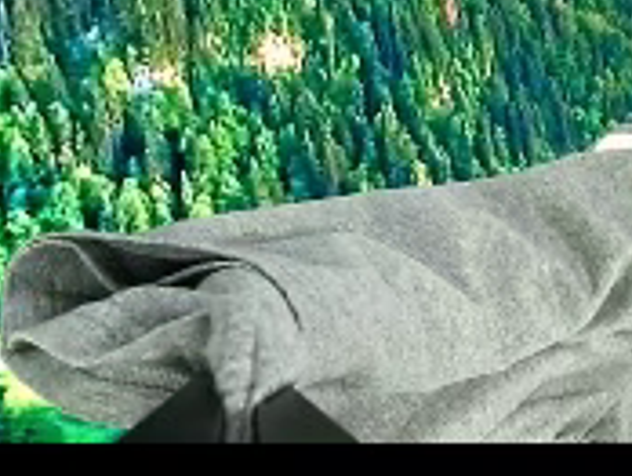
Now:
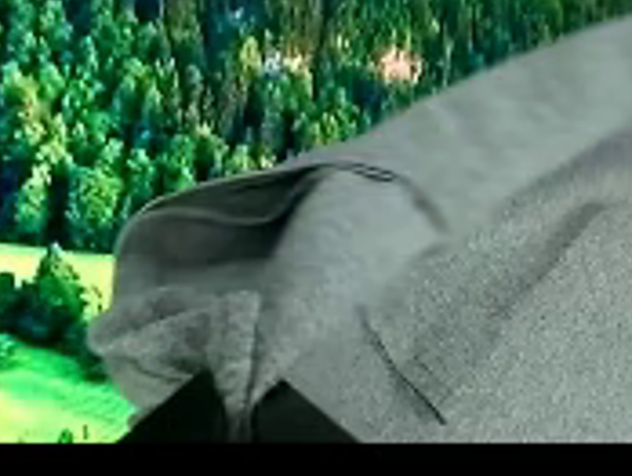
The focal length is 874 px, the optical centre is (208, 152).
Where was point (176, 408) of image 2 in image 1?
on the gripper
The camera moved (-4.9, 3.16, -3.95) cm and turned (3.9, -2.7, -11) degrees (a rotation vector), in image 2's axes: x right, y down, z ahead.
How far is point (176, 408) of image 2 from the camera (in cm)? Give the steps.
Same point in image 1: it moves with the camera, so can't triangulate
Depth by eye ≈ 10.7 cm
